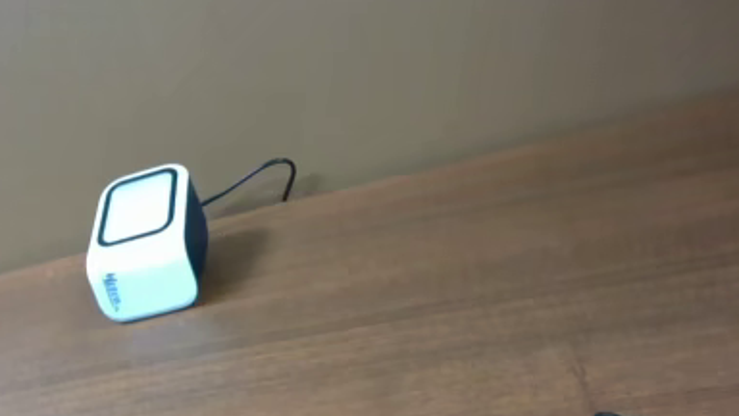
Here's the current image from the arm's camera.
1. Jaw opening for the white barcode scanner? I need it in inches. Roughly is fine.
4
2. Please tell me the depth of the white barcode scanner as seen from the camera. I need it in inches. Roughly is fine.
20
